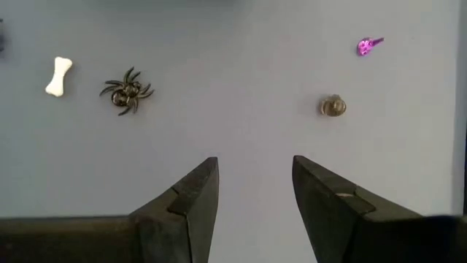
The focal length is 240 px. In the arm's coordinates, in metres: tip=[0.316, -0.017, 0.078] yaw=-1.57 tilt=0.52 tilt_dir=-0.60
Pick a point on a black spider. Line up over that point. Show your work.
Black spider: pixel (128, 92)
Going straight down, the gripper lands at: (211, 161)
Error right in the picture: about -0.062 m
Error up in the picture: about 0.049 m
Picture right, in the arm's axes = (cos(yaw), sin(yaw)) = (cos(-1.57), sin(-1.57)) = (0.001, -1.000)
Picture up, in the arm's axes = (-sin(yaw), cos(yaw)) = (1.000, 0.001)
Move = error right * picture right + error up * picture up = -0.062 * (0.001, -1.000) + 0.049 * (1.000, 0.001) = (0.049, 0.062) m
Target = tip + move = (0.316, -0.017) + (0.049, 0.062) = (0.365, 0.045) m
Distance to move = sqrt(0.049^2 + 0.062^2) = 0.079 m
Lined up before moving (within 0.02 m)? 0.079 >= 0.02, so no
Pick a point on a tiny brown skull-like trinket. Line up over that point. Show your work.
Tiny brown skull-like trinket: pixel (333, 107)
Going straight down, the gripper lands at: (211, 161)
Error right in the picture: about 0.107 m
Error up in the picture: about 0.048 m
Picture right, in the arm's axes = (cos(yaw), sin(yaw)) = (cos(-1.57), sin(-1.57)) = (0.001, -1.000)
Picture up, in the arm's axes = (-sin(yaw), cos(yaw)) = (1.000, 0.001)
Move = error right * picture right + error up * picture up = 0.107 * (0.001, -1.000) + 0.048 * (1.000, 0.001) = (0.048, -0.107) m
Target = tip + move = (0.316, -0.017) + (0.048, -0.107) = (0.364, -0.124) m
Distance to move = sqrt(0.048^2 + (-0.107)^2) = 0.117 m
Lined up before moving (within 0.02 m)? 0.117 >= 0.02, so no
